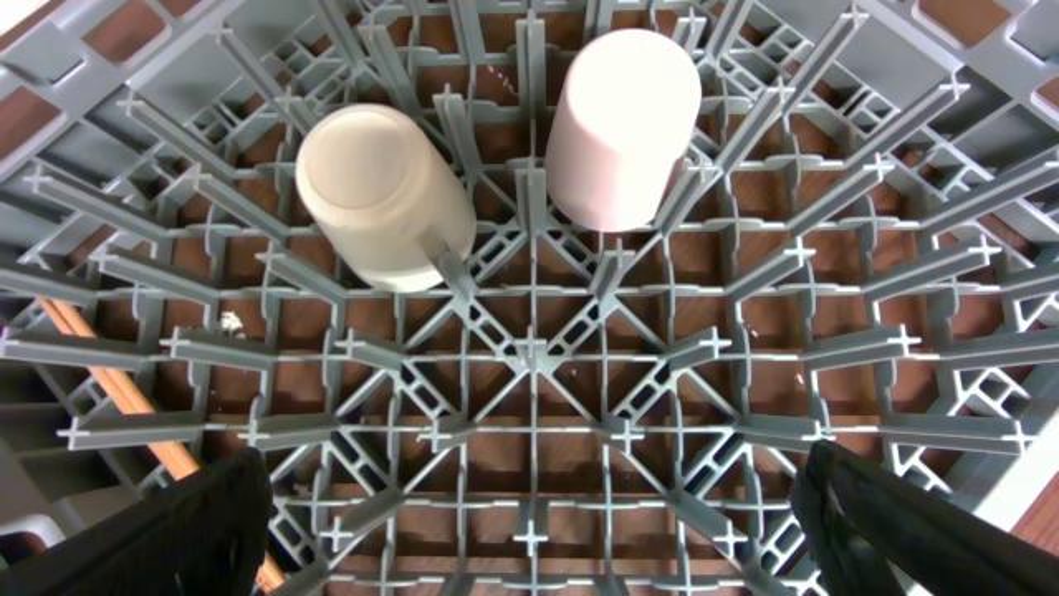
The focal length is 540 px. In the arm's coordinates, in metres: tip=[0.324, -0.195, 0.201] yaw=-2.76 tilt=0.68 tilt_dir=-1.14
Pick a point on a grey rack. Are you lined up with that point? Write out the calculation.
Grey rack: at (530, 355)
Going straight down, the gripper lands at: (541, 451)
Offset right in the image ≈ -0.006 m
Offset up in the image ≈ 0.050 m
Image right, in the arm's axes = (cos(yaw), sin(yaw)) = (cos(-2.76), sin(-2.76)) = (-0.928, -0.372)
Image up, in the arm's axes = (-sin(yaw), cos(yaw)) = (0.372, -0.928)
Move = offset right * image right + offset up * image up = -0.006 * (-0.928, -0.372) + 0.050 * (0.372, -0.928) = (0.024, -0.044) m
New position = tip + move = (0.324, -0.195) + (0.024, -0.044) = (0.348, -0.239) m
Length of the move = sqrt(0.024^2 + (-0.044)^2) = 0.050 m
Lined up (within 0.02 m)? 0.050 >= 0.02, so no
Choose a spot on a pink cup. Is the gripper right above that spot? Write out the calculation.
Pink cup: at (621, 123)
Going straight down, the gripper lands at: (541, 451)
Offset right in the image ≈ 0.035 m
Offset up in the image ≈ 0.136 m
Image right, in the arm's axes = (cos(yaw), sin(yaw)) = (cos(-2.76), sin(-2.76)) = (-0.928, -0.372)
Image up, in the arm's axes = (-sin(yaw), cos(yaw)) = (0.372, -0.928)
Move = offset right * image right + offset up * image up = 0.035 * (-0.928, -0.372) + 0.136 * (0.372, -0.928) = (0.018, -0.139) m
New position = tip + move = (0.324, -0.195) + (0.018, -0.139) = (0.342, -0.334) m
Length of the move = sqrt(0.018^2 + (-0.139)^2) = 0.140 m
Lined up (within 0.02 m)? 0.140 >= 0.02, so no
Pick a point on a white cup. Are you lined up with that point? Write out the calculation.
White cup: at (384, 197)
Going straight down, the gripper lands at: (541, 451)
Offset right in the image ≈ -0.063 m
Offset up in the image ≈ 0.102 m
Image right, in the arm's axes = (cos(yaw), sin(yaw)) = (cos(-2.76), sin(-2.76)) = (-0.928, -0.372)
Image up, in the arm's axes = (-sin(yaw), cos(yaw)) = (0.372, -0.928)
Move = offset right * image right + offset up * image up = -0.063 * (-0.928, -0.372) + 0.102 * (0.372, -0.928) = (0.096, -0.071) m
New position = tip + move = (0.324, -0.195) + (0.096, -0.071) = (0.420, -0.266) m
Length of the move = sqrt(0.096^2 + (-0.071)^2) = 0.119 m
Lined up (within 0.02 m)? 0.119 >= 0.02, so no
